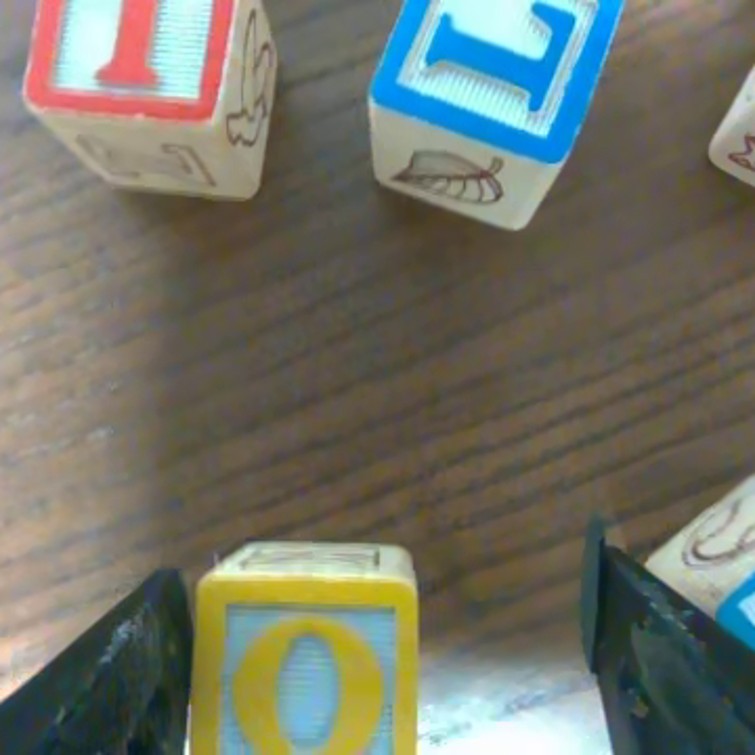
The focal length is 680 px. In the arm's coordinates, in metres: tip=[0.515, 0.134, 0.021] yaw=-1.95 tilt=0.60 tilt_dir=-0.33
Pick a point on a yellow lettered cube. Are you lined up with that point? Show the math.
Yellow lettered cube: at (307, 605)
Spot straight below the gripper: (370, 624)
Offset right in the image ≈ -0.008 m
Offset up in the image ≈ 0.003 m
Image right, in the arm's axes = (cos(yaw), sin(yaw)) = (cos(-1.95), sin(-1.95)) = (-0.370, -0.929)
Image up, in the arm's axes = (-sin(yaw), cos(yaw)) = (0.929, -0.370)
Move = offset right · image right + offset up · image up = -0.008 · (-0.370, -0.929) + 0.003 · (0.929, -0.370) = (0.006, 0.006) m
Goal = tip + move = (0.515, 0.134) + (0.006, 0.006) = (0.521, 0.140) m
Length of the move = √(0.006² + 0.006²) = 0.008 m
Lined up (within 0.02 m)? 0.008 < 0.02, so yes
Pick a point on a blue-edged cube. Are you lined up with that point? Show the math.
Blue-edged cube: at (489, 72)
Spot straight below the gripper: (370, 624)
Offset right in the image ≈ 0.017 m
Offset up in the image ≈ 0.077 m
Image right, in the arm's axes = (cos(yaw), sin(yaw)) = (cos(-1.95), sin(-1.95)) = (-0.370, -0.929)
Image up, in the arm's axes = (-sin(yaw), cos(yaw)) = (0.929, -0.370)
Move = offset right · image right + offset up · image up = 0.017 · (-0.370, -0.929) + 0.077 · (0.929, -0.370) = (0.065, -0.044) m
Goal = tip + move = (0.515, 0.134) + (0.065, -0.044) = (0.580, 0.090) m
Length of the move = √(0.065² + (-0.044)²) = 0.078 m
Lined up (within 0.02 m)? 0.078 ≥ 0.02, so no
